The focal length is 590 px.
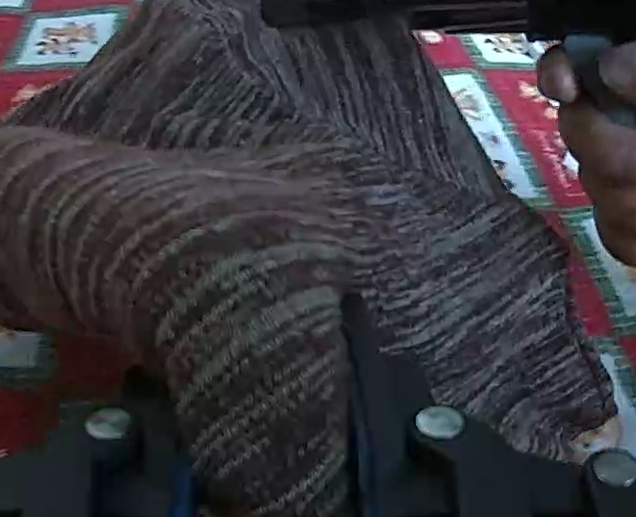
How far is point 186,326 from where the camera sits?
94mm

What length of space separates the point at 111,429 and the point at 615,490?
0.233ft

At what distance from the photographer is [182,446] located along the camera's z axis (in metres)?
0.085

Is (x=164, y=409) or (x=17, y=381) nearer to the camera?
(x=164, y=409)

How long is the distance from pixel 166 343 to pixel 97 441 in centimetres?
2.2

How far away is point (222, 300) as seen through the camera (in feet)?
0.315

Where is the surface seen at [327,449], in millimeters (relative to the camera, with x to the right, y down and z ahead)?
(2, 29, 87)

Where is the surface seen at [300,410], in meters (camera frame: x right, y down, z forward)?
(-0.002, 0.024, 0.090)

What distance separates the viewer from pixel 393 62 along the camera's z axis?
0.197 meters

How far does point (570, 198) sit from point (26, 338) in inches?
12.76

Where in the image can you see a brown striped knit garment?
[214, 179]

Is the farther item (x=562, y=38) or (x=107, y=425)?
(x=562, y=38)

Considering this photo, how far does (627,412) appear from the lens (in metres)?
0.254

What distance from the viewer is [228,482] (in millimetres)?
85

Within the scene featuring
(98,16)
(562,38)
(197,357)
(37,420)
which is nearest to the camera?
(197,357)

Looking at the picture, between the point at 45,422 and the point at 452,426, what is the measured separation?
19.8 centimetres

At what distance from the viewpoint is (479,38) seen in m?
0.489

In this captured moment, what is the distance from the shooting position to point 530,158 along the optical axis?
0.381 meters
